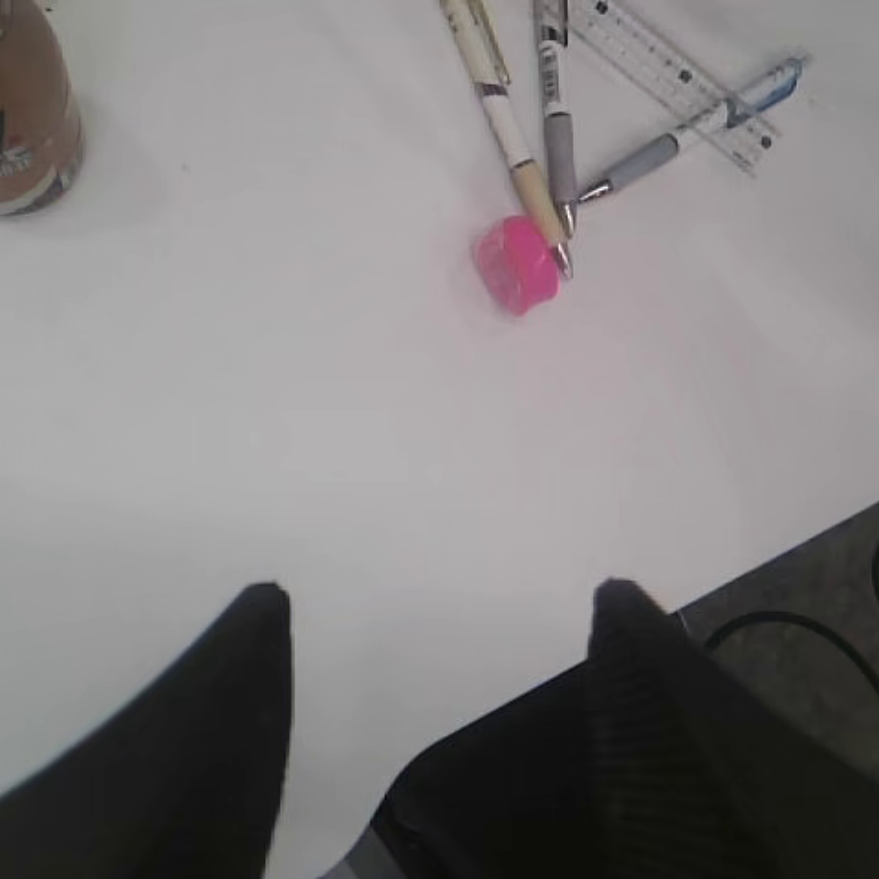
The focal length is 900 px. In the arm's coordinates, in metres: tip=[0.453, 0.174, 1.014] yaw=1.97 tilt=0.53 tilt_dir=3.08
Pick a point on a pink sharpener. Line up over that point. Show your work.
Pink sharpener: pixel (511, 255)
Where the gripper would land: (279, 546)
Offset right in the image ≈ 0.088 m
Offset up in the image ≈ 0.118 m
Image right, in the arm's axes = (cos(yaw), sin(yaw)) = (cos(1.97), sin(1.97)) = (-0.389, 0.921)
Image up, in the arm's axes = (-sin(yaw), cos(yaw)) = (-0.921, -0.389)
Move = offset right × image right + offset up × image up = 0.088 × (-0.389, 0.921) + 0.118 × (-0.921, -0.389) = (-0.143, 0.035) m
Goal = tip + move = (0.453, 0.174) + (-0.143, 0.035) = (0.310, 0.209) m
Length of the move = √((-0.143)² + 0.035²) = 0.147 m
Already lined up (within 0.02 m)? 0.147 ≥ 0.02, so no
